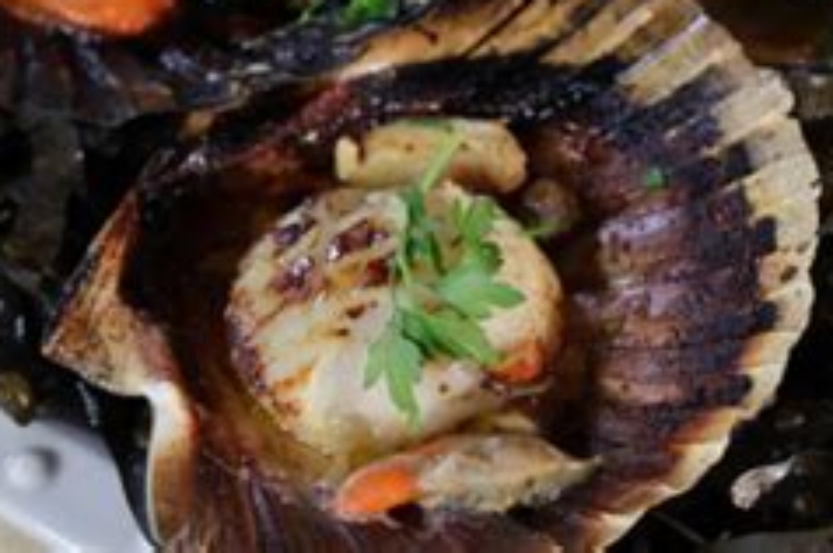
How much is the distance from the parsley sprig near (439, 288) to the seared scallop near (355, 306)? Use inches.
About 0.5 inches.

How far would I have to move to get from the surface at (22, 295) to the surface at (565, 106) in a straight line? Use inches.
About 3.7 inches.

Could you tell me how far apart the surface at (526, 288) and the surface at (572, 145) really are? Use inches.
About 1.4 inches.

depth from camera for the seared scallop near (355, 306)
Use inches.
About 17.8 inches.

